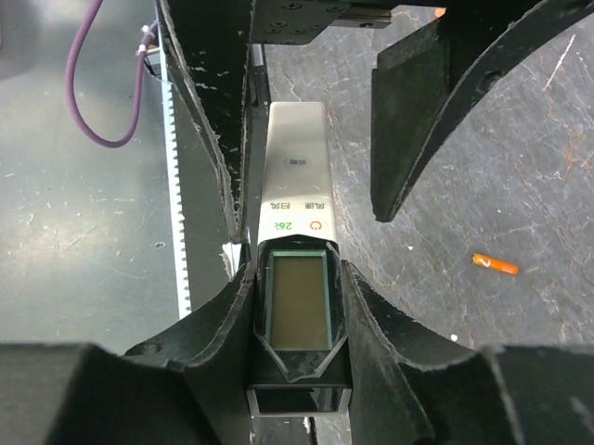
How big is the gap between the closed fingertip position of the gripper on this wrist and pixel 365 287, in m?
0.041

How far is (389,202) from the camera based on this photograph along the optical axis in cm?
17.9

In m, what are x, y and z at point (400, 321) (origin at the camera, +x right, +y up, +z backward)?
(0.023, -0.022, -0.088)

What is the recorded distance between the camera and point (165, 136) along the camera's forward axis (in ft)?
1.574

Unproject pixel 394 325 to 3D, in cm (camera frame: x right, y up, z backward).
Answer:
(2.1, -2.2, -8.5)

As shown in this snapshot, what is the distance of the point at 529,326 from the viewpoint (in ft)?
1.256

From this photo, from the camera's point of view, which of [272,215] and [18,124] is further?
[18,124]

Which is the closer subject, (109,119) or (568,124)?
(568,124)

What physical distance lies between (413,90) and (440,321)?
30.4cm

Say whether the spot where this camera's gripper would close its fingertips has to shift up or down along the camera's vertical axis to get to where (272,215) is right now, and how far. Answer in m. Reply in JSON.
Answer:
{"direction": "up", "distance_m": 0.020}

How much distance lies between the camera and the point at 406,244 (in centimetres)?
41.5

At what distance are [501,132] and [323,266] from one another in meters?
0.367

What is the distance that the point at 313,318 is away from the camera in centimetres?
12.0

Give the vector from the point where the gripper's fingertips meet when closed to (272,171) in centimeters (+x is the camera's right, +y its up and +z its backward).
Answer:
(-1.1, 3.8, -1.1)

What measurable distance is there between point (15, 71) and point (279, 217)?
57.0 centimetres

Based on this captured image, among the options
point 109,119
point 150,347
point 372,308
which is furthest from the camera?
point 109,119

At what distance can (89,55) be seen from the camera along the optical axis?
518mm

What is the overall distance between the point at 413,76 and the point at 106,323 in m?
0.436

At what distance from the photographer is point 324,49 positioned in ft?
1.524

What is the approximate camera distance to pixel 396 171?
0.170 meters

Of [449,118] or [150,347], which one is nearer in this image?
[150,347]

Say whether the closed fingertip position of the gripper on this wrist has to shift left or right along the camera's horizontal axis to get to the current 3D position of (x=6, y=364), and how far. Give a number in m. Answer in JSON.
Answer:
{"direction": "left", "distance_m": 0.025}

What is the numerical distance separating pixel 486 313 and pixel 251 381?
361mm

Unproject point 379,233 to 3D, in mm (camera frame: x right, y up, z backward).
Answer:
(87, -11, -422)

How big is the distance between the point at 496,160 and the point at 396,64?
299 mm

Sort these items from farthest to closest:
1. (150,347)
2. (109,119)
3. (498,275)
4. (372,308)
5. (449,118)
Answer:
(109,119)
(498,275)
(449,118)
(372,308)
(150,347)

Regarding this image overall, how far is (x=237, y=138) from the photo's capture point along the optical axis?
5.07 inches
